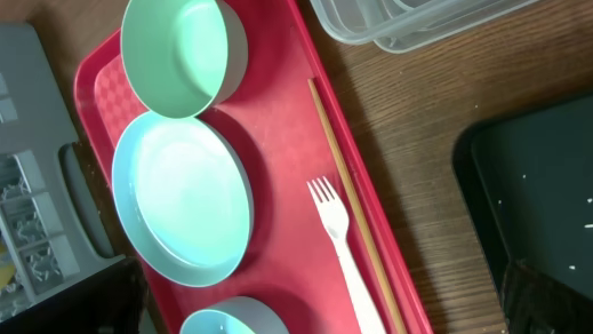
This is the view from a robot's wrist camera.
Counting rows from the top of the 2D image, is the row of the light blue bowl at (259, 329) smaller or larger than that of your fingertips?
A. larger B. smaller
A.
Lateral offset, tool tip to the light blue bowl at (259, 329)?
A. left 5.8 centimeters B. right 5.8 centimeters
A.
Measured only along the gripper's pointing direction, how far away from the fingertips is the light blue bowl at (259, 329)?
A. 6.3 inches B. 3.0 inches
A.
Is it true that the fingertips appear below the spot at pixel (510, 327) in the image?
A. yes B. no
B.
